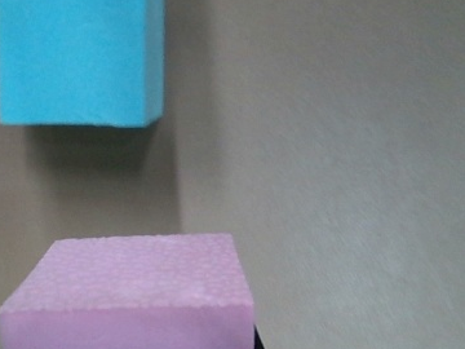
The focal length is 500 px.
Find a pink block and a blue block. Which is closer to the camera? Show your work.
Pink block: pixel (125, 332), depth ≈ 10.8 cm
Blue block: pixel (80, 39), depth ≈ 19.5 cm
Depths: 10.8 < 19.5
Closer to the camera: pink block
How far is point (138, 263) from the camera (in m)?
0.14
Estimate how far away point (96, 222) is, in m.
0.27
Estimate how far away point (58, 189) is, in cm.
26.7
